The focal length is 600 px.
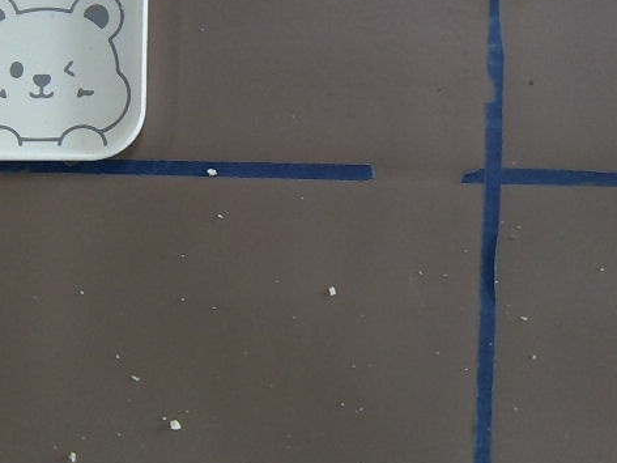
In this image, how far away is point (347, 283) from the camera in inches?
14.84

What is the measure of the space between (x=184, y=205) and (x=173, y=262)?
36mm

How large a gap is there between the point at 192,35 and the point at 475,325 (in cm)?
25.2

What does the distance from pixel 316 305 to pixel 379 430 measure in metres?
0.08

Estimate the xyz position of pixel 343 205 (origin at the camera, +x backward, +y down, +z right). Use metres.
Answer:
(-0.377, -0.016, 0.021)

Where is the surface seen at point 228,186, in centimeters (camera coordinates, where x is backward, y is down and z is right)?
(-37.9, -2.9, -5.1)

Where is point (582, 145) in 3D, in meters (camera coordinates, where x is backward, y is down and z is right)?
(-0.373, -0.052, 0.165)

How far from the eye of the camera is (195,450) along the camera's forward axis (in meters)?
0.38

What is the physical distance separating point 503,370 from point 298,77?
0.717ft

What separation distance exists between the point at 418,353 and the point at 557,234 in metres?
0.11

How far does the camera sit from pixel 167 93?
1.245 feet

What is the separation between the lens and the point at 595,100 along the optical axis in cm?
37.3

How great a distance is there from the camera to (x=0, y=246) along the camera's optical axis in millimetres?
382

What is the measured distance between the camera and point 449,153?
375mm

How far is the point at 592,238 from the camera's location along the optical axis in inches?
14.70

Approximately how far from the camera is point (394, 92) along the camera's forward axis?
37.6 centimetres

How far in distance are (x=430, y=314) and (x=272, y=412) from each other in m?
0.11

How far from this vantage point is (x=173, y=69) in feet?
1.25
